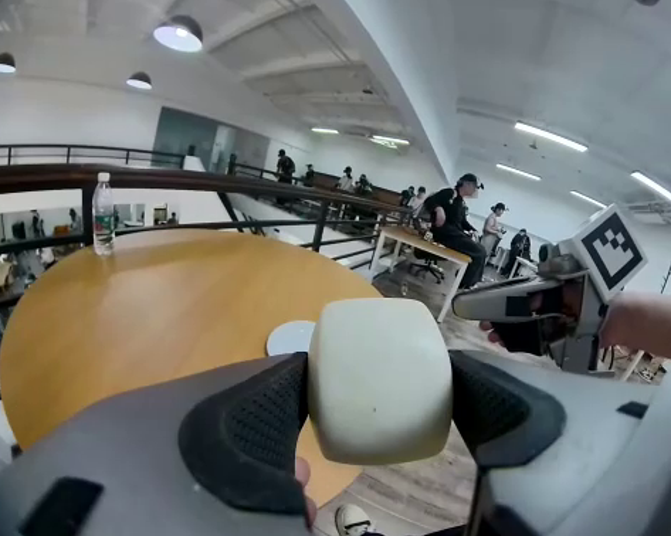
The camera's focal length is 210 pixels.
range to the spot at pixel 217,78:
15 feet
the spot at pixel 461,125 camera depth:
13 feet
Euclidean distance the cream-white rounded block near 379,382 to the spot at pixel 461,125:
20 feet
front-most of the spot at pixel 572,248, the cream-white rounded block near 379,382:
the cream-white rounded block near 379,382
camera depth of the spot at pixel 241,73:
15 feet
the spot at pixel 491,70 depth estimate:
7 feet
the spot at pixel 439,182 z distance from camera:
18 feet
